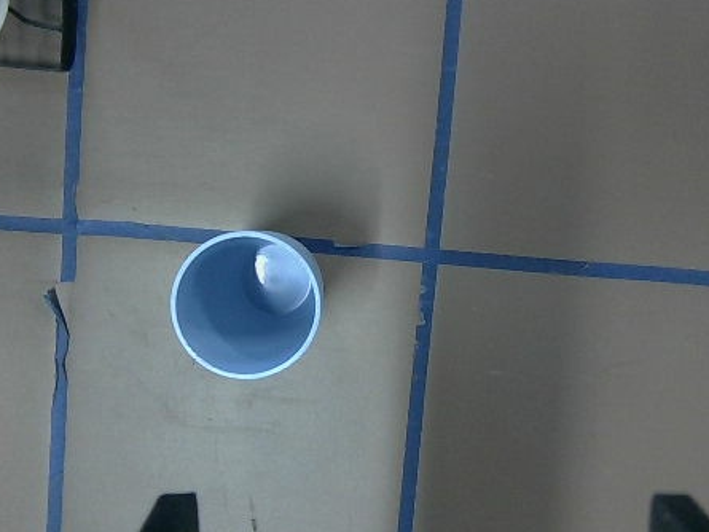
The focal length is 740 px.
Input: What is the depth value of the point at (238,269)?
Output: In camera coordinates, the point at (238,269) has a depth of 47.7 cm.
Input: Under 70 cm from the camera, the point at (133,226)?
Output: Yep.
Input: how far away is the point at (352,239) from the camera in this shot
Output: The estimated depth of the point at (352,239) from the camera is 48.4 cm.
